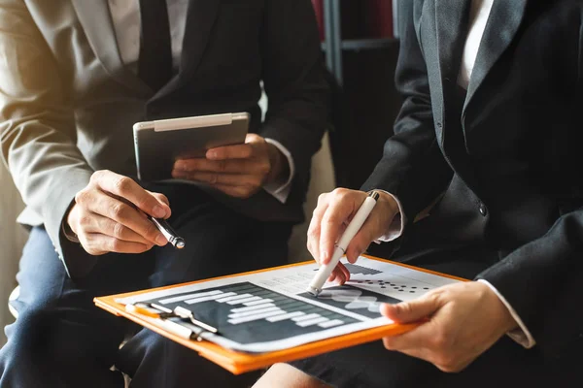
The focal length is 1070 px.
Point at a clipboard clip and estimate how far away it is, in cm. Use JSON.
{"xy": [174, 314], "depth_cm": 95.8}
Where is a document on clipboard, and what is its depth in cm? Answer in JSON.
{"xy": [279, 311], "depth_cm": 96.1}
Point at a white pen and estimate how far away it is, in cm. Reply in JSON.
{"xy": [343, 243], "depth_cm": 105.2}
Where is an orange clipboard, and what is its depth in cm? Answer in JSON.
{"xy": [268, 357], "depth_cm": 85.5}
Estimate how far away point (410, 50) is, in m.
1.305
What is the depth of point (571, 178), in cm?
110.1
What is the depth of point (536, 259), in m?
0.986
